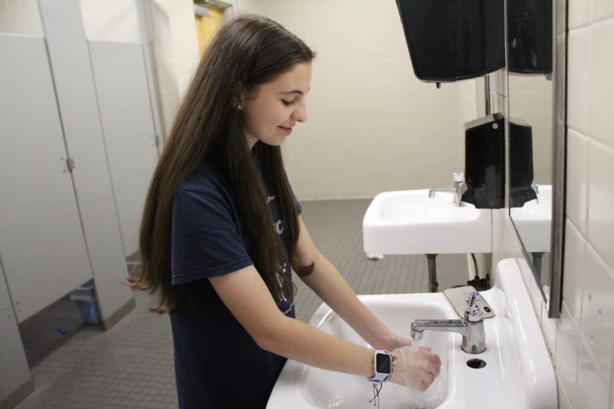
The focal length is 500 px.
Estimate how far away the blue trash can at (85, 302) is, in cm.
309.6
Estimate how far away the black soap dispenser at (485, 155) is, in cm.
121.6
